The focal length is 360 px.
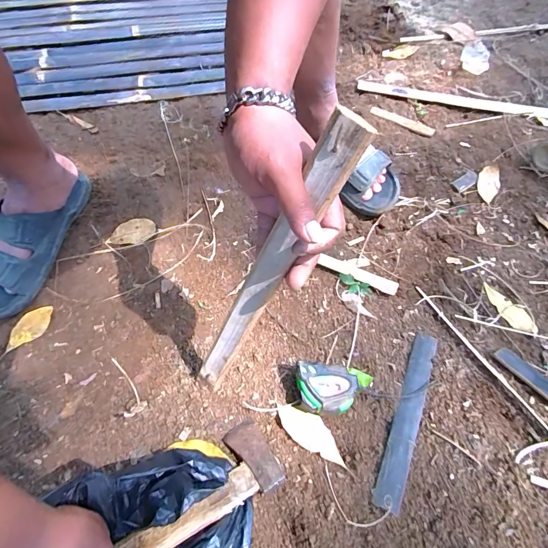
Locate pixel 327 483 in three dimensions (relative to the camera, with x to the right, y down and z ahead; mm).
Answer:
(65, 255, 442)

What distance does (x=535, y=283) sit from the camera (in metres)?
0.611

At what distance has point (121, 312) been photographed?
1.891 feet

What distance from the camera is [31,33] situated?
86.3cm

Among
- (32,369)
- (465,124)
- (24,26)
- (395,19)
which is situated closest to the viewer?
(32,369)

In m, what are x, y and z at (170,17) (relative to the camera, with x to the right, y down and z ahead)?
(-0.265, -0.655, 0.925)

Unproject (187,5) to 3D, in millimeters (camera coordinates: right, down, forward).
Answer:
(-227, -707, 955)

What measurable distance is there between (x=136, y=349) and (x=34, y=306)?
183 mm

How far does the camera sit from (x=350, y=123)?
0.234m

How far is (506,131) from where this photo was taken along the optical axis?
2.512ft

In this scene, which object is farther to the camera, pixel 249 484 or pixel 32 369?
pixel 32 369

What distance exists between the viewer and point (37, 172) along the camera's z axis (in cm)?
55.7

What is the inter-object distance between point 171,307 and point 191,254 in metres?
0.104

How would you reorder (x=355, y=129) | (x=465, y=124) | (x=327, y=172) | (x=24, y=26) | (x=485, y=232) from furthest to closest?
(x=24, y=26), (x=465, y=124), (x=485, y=232), (x=327, y=172), (x=355, y=129)

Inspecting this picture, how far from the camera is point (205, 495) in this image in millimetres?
406

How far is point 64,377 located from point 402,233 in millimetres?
600

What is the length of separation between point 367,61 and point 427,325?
0.673 meters

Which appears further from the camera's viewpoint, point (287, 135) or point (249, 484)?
point (249, 484)

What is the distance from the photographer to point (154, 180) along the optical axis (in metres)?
0.696

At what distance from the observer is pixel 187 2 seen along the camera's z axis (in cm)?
96.0

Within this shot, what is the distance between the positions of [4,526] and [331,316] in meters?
0.443

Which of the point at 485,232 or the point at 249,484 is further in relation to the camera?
the point at 485,232

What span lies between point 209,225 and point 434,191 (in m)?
0.438
